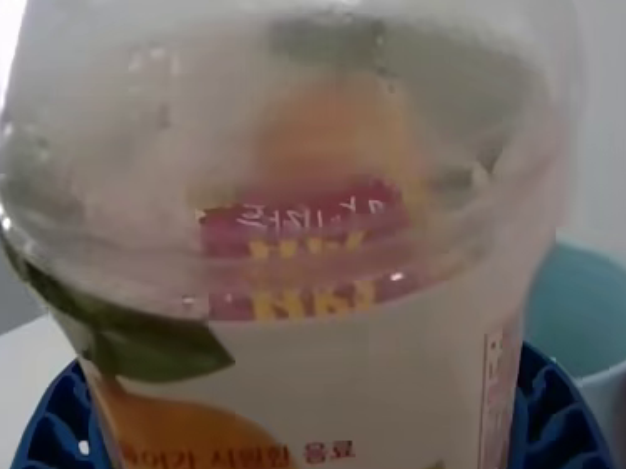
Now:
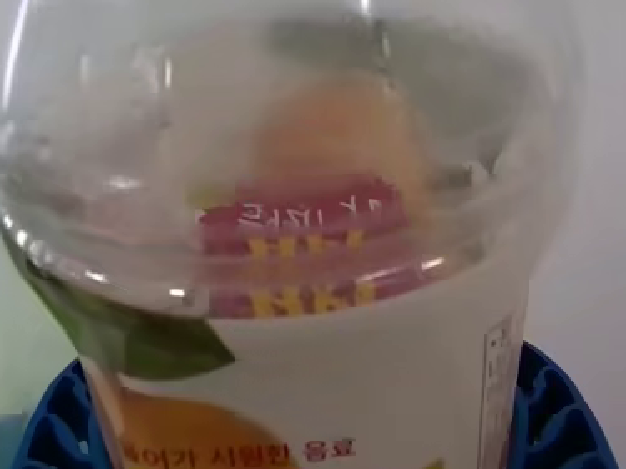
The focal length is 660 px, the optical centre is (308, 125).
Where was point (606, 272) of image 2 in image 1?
out of view
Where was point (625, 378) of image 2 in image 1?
out of view
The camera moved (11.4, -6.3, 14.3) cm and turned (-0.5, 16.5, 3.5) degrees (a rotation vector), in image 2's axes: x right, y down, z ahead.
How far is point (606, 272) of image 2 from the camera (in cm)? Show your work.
In image 1: out of view, so can't triangulate
Estimated depth ≈ 30.9 cm
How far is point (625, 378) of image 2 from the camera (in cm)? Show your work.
In image 1: out of view, so can't triangulate
Estimated depth ≈ 31.3 cm
